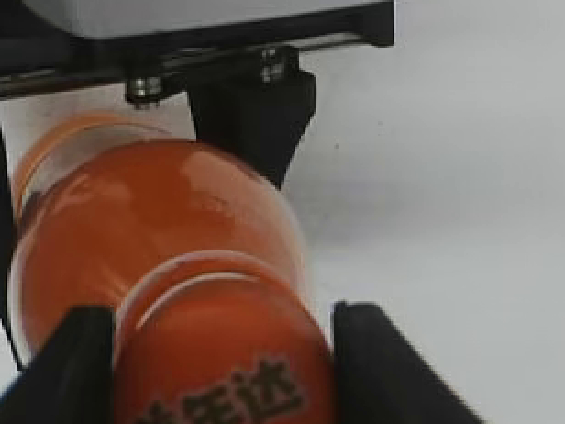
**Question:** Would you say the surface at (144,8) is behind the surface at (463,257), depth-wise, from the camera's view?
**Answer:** no

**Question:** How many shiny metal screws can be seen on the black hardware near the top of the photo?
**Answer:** There are two shiny metal screws.

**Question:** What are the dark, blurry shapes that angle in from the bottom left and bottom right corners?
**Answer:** Gripper fingers

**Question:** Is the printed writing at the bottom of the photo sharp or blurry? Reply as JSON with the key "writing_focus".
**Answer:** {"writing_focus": "blurry"}

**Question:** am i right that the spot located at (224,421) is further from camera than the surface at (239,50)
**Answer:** no

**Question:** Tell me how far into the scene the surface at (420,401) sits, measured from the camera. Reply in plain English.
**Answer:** The z-distance from the camera to the surface at (420,401) is 9.3 centimeters.

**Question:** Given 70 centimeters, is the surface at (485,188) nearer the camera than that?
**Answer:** yes

